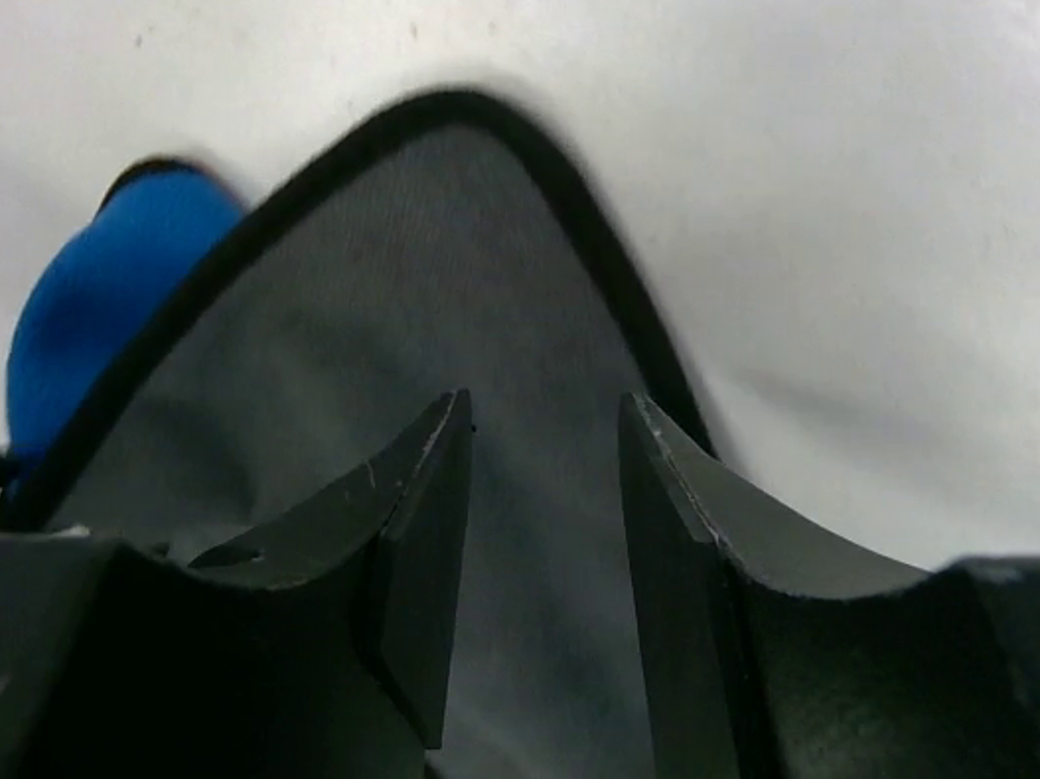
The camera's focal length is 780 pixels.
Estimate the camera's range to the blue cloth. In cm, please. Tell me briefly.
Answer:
In this image, the depth of the blue cloth is roughly 21.9 centimeters.
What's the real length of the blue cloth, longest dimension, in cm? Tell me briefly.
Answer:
The object referred to as the blue cloth is roughly 9.0 centimeters long.
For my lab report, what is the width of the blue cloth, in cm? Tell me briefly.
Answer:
The breadth of the blue cloth is about 3.2 centimeters.
